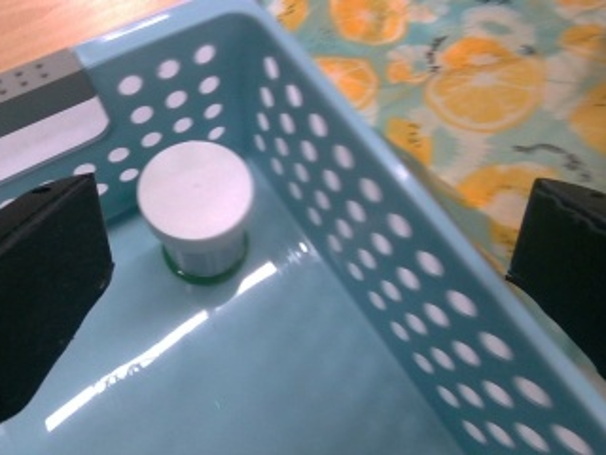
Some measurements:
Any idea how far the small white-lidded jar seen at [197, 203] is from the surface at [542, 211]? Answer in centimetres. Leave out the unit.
10.3
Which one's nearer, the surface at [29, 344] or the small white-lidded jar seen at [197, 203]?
surface at [29, 344]
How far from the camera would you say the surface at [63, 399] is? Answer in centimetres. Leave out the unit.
16.1
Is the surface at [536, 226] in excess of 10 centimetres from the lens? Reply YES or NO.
NO
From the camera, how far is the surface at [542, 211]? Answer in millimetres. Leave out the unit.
81
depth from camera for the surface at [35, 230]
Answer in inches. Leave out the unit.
2.5
